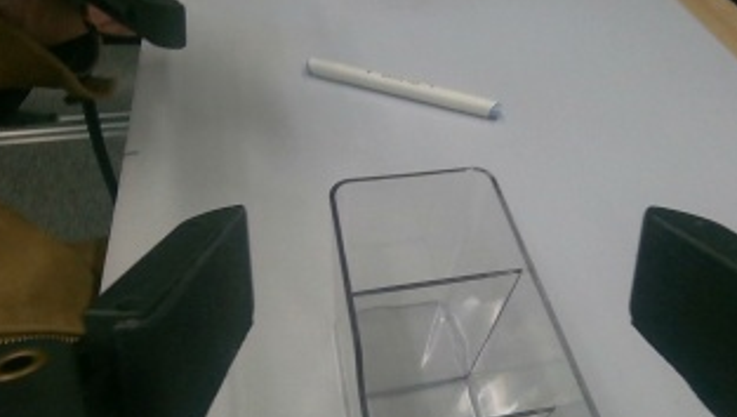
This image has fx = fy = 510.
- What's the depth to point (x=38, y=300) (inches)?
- 11.3 in from the camera.
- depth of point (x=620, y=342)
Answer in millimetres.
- Estimated at 264 mm.
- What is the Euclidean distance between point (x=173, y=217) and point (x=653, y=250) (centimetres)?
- The distance is about 26.7 cm.
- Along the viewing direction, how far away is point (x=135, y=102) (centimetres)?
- That's 36.3 cm.
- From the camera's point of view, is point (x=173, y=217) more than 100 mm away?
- Yep.
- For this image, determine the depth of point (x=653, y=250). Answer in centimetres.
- Approximately 8.9 cm.
